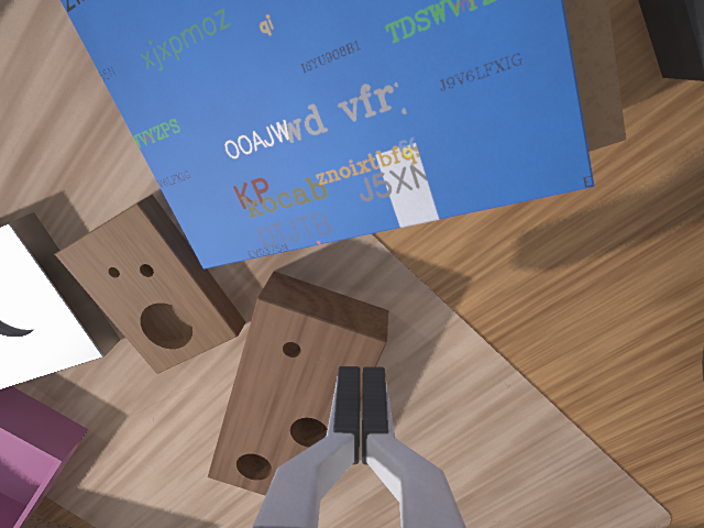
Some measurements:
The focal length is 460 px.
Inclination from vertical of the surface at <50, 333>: 90 degrees
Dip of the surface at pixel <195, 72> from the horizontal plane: 16 degrees
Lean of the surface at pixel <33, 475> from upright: 90 degrees
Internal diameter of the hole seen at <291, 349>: 0.008 metres
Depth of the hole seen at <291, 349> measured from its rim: 0.006 metres
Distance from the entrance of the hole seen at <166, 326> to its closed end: 0.009 metres
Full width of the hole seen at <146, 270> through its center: 0.006 metres
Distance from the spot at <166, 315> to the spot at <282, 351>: 0.063 metres
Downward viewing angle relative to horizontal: 65 degrees
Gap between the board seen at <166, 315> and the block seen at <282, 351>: 0.005 metres
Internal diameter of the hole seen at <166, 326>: 0.024 metres
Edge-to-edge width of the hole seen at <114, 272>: 0.005 metres
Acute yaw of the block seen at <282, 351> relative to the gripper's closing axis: 72 degrees
